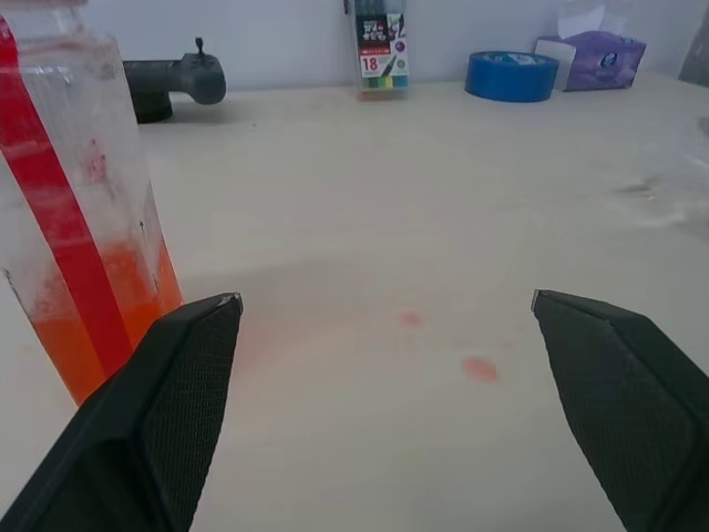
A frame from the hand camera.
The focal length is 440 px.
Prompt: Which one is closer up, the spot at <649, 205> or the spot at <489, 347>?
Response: Checking the spot at <649, 205> against the spot at <489, 347>, the one with less depth is the spot at <489, 347>.

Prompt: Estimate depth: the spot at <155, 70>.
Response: Seen from the camera, the spot at <155, 70> lies at a depth of 446 mm.

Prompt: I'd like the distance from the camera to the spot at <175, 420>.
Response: Along the camera's viewing axis, the spot at <175, 420> is 67 mm out.

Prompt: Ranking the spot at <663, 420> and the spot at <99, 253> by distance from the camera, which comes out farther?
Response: Ranking the spot at <663, 420> and the spot at <99, 253> by depth, the farther comes out as the spot at <99, 253>.

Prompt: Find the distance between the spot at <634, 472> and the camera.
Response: The spot at <634, 472> has a depth from the camera of 68 mm.

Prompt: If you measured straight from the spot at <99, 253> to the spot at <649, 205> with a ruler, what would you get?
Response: The real-world distance between the spot at <99, 253> and the spot at <649, 205> is approximately 367 mm.

